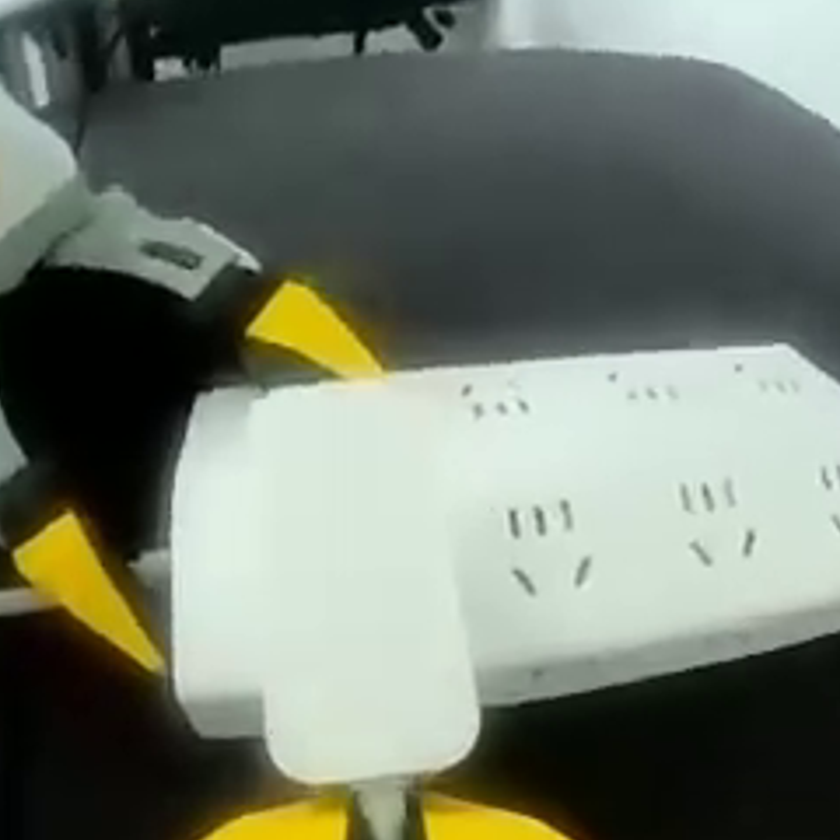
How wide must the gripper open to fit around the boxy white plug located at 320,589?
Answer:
30 millimetres
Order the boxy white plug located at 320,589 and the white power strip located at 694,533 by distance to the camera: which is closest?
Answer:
The boxy white plug
